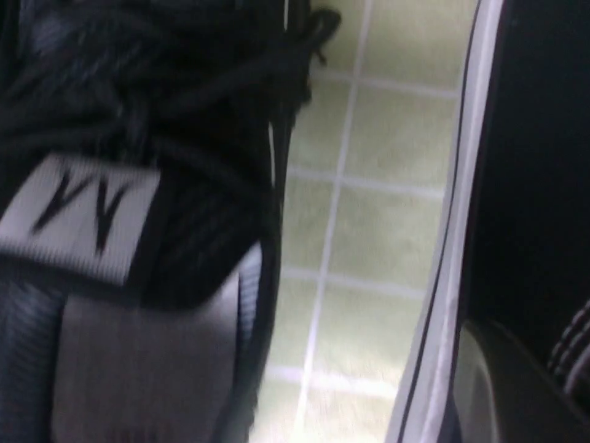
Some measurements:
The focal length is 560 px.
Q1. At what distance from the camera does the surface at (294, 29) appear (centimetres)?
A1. It's about 21.2 cm away.

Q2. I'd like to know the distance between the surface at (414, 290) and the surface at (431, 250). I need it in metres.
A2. That's roughly 0.017 m.

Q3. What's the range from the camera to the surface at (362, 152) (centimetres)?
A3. The camera is 22.1 cm from the surface at (362, 152).

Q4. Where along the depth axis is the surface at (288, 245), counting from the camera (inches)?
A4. I'd estimate 8.6 in.

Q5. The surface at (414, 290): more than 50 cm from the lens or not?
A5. No

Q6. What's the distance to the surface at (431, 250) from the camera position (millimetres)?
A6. Close to 222 mm.

